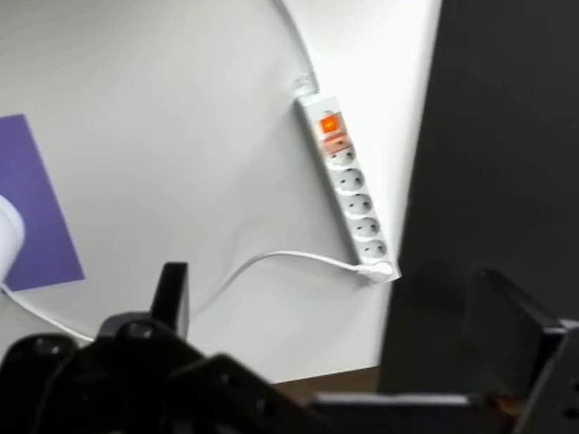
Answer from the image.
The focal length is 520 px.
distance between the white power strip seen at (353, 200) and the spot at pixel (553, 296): 464 mm
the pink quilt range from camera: not in this picture
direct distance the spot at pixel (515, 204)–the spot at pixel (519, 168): 63 mm
